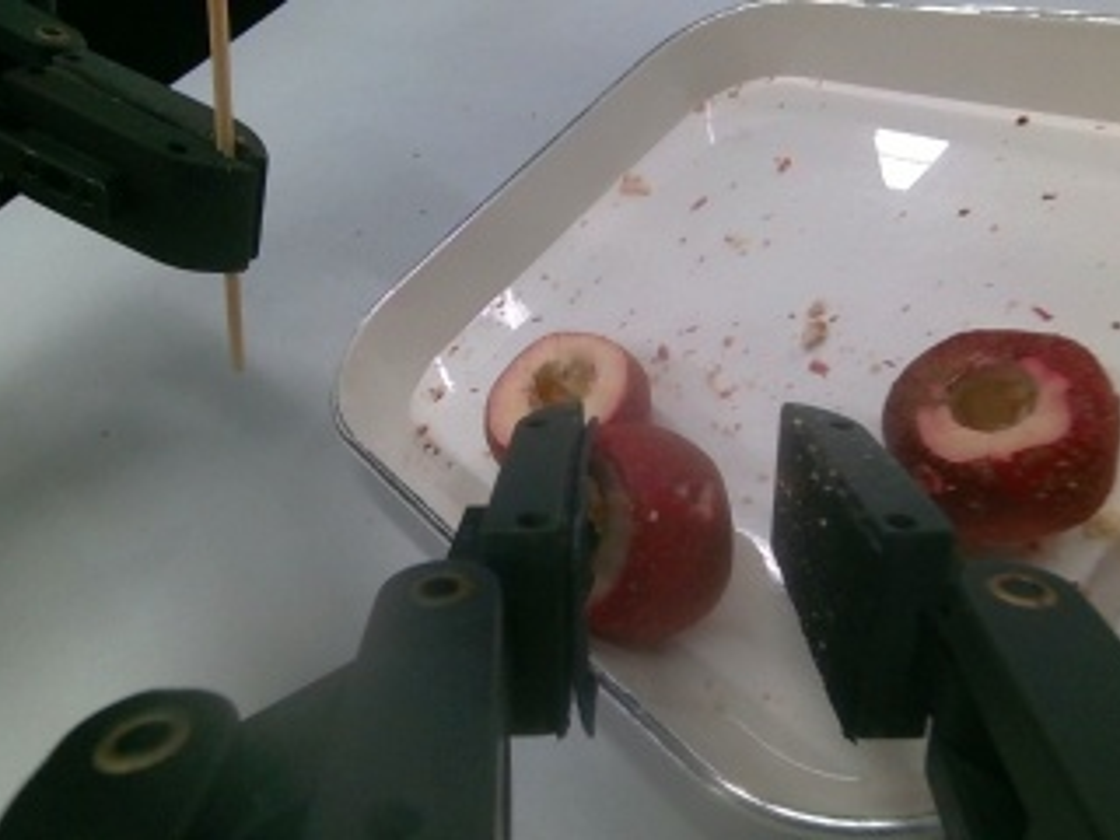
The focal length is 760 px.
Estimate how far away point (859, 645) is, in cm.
7.0
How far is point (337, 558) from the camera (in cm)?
15.7
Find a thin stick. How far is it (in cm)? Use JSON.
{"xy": [222, 124], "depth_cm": 12.6}
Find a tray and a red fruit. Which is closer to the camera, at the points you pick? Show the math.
Tray: at (897, 173), depth ≈ 15.9 cm
Red fruit: at (1006, 404), depth ≈ 9.7 cm
Comparison: 9.7 < 15.9
Answer: red fruit
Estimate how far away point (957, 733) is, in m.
0.062
